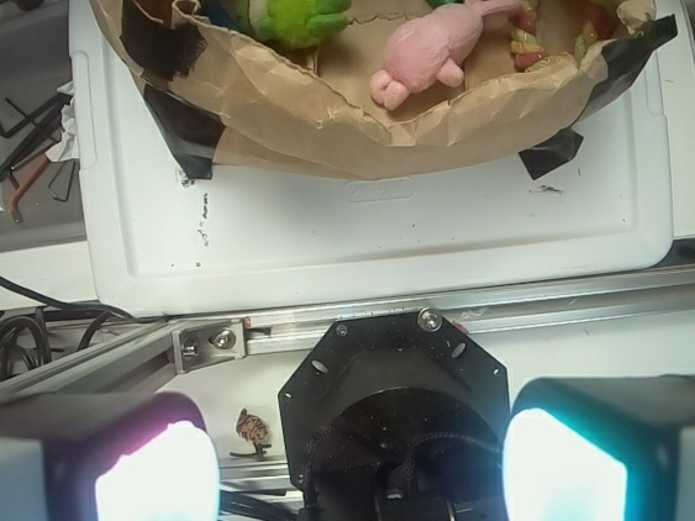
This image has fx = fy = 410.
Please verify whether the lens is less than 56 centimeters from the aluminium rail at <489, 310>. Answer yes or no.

yes

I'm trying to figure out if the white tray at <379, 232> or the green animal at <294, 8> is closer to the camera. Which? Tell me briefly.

The green animal, I think.

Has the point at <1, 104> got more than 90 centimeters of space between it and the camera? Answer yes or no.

no

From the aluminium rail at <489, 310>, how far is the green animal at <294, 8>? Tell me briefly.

Looks like 23.6 centimeters.

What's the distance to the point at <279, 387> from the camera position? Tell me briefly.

About 33.0 centimeters.

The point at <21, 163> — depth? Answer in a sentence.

That's 42.2 centimeters.

